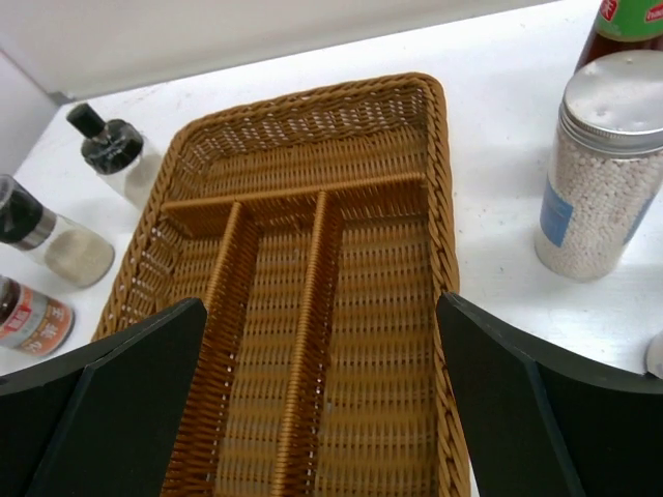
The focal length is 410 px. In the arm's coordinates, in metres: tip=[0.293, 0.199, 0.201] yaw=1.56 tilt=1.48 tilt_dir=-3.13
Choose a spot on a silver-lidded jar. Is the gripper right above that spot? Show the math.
Silver-lidded jar: pixel (606, 165)
Going straight down, the gripper lands at: (407, 411)
Gap right in the image ~ 0.132 m
Gap up in the image ~ 0.078 m
Image right, in the arm's axes = (cos(yaw), sin(yaw)) = (cos(1.56), sin(1.56)) = (0.011, 1.000)
Image up, in the arm's axes = (-sin(yaw), cos(yaw)) = (-1.000, 0.011)
Move = gap right * image right + gap up * image up = 0.132 * (0.011, 1.000) + 0.078 * (-1.000, 0.011) = (-0.077, 0.133) m
Goal = tip + move = (0.293, 0.199) + (-0.077, 0.133) = (0.216, 0.332) m
Length of the move = sqrt((-0.077)**2 + 0.133**2) = 0.154 m
Lined up (within 0.02 m)? 0.154 >= 0.02, so no
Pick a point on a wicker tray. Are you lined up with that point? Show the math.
Wicker tray: pixel (297, 212)
Going straight down, the gripper lands at: (407, 411)
Gap right in the image ~ -0.074 m
Gap up in the image ~ 0.173 m
Image right, in the arm's axes = (cos(yaw), sin(yaw)) = (cos(1.56), sin(1.56)) = (0.011, 1.000)
Image up, in the arm's axes = (-sin(yaw), cos(yaw)) = (-1.000, 0.011)
Move = gap right * image right + gap up * image up = -0.074 * (0.011, 1.000) + 0.173 * (-1.000, 0.011) = (-0.174, -0.072) m
Goal = tip + move = (0.293, 0.199) + (-0.174, -0.072) = (0.119, 0.127) m
Length of the move = sqrt((-0.174)**2 + (-0.072)**2) = 0.188 m
Lined up (within 0.02 m)? 0.188 >= 0.02, so no
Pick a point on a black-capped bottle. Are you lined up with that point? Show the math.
Black-capped bottle: pixel (118, 152)
Going straight down, the gripper lands at: (407, 411)
Gap right in the image ~ -0.237 m
Gap up in the image ~ 0.239 m
Image right, in the arm's axes = (cos(yaw), sin(yaw)) = (cos(1.56), sin(1.56)) = (0.011, 1.000)
Image up, in the arm's axes = (-sin(yaw), cos(yaw)) = (-1.000, 0.011)
Move = gap right * image right + gap up * image up = -0.237 * (0.011, 1.000) + 0.239 * (-1.000, 0.011) = (-0.242, -0.234) m
Goal = tip + move = (0.293, 0.199) + (-0.242, -0.234) = (0.051, -0.035) m
Length of the move = sqrt((-0.242)**2 + (-0.234)**2) = 0.337 m
Lined up (within 0.02 m)? 0.337 >= 0.02, so no
